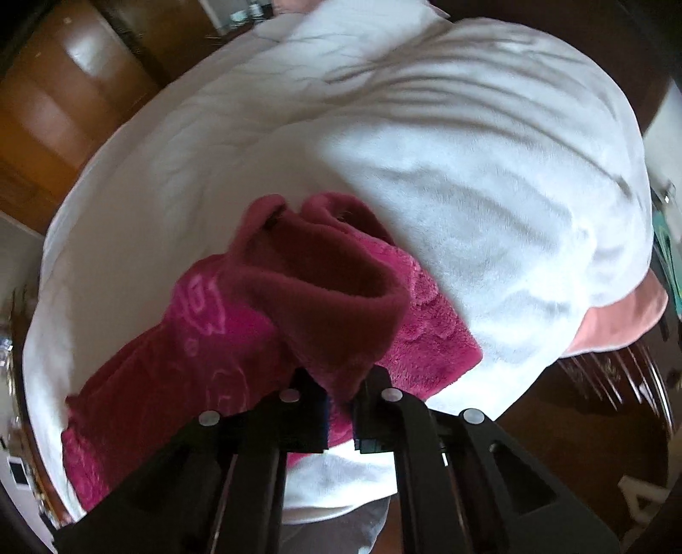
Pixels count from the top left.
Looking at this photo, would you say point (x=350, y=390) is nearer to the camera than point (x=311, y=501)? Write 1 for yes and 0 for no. 1
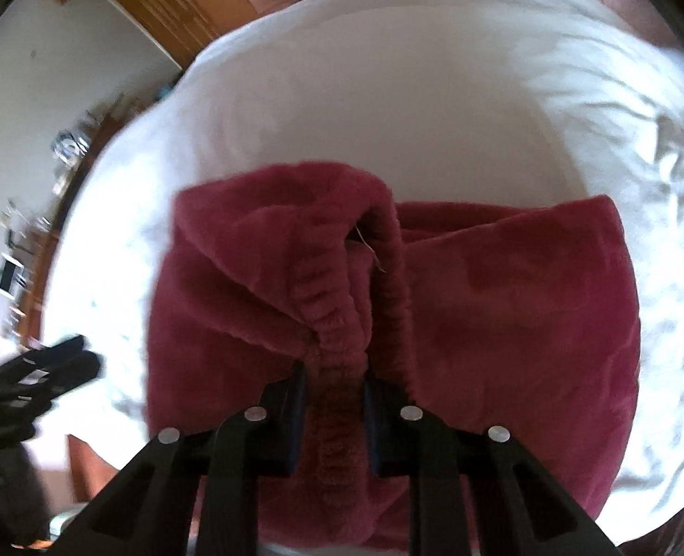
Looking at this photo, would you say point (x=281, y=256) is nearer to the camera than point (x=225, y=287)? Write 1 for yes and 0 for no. 1
